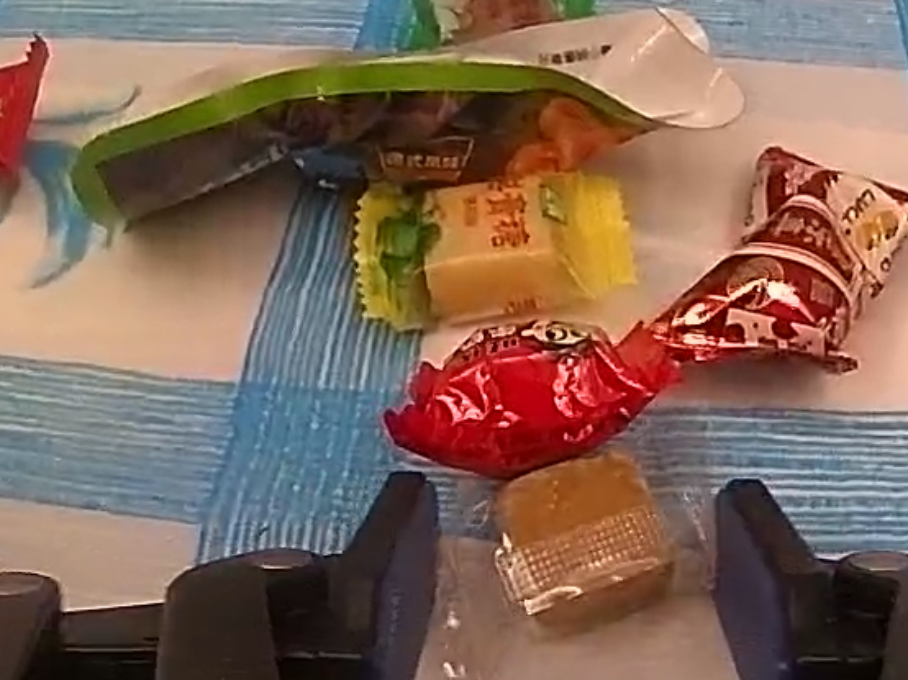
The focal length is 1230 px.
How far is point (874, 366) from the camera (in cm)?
19.3
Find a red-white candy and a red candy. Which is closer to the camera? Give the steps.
Red-white candy: at (803, 253), depth ≈ 18.8 cm
Red candy: at (528, 400), depth ≈ 16.7 cm
Compare the depths: 16.7 < 18.8
Closer to the camera: red candy
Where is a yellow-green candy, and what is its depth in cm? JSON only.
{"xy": [494, 246], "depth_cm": 19.4}
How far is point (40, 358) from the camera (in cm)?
19.3
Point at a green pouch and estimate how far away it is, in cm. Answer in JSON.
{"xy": [381, 133], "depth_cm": 20.4}
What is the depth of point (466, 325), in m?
0.20
